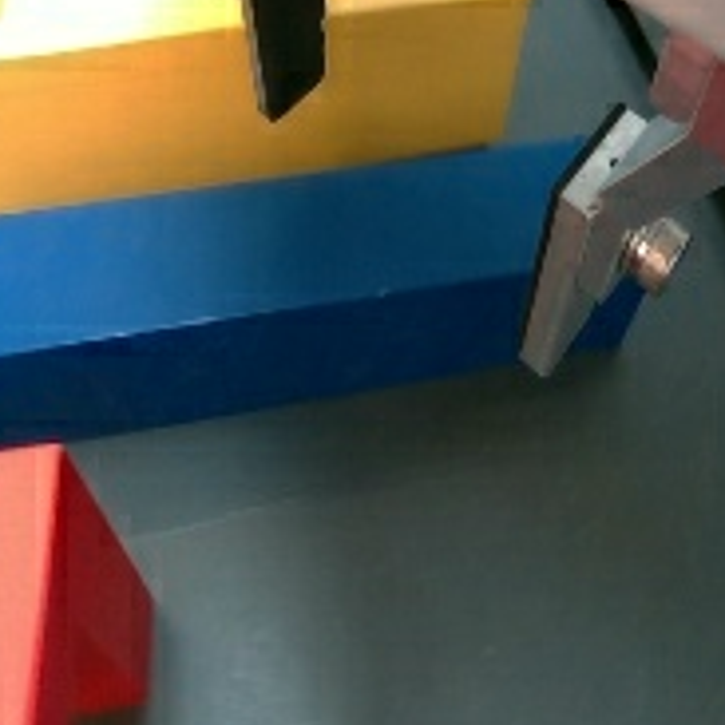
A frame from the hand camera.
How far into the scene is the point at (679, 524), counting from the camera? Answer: Approx. 17.9 cm
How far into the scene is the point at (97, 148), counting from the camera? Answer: Approx. 20.1 cm
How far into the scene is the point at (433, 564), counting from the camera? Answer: Approx. 17.2 cm
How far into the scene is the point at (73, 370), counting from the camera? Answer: Approx. 16.2 cm
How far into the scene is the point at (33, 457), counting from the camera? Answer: Approx. 10.9 cm
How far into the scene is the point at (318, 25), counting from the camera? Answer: Approx. 17.3 cm
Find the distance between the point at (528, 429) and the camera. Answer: Approx. 19.1 cm
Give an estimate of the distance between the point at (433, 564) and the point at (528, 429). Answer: Approx. 4.5 cm
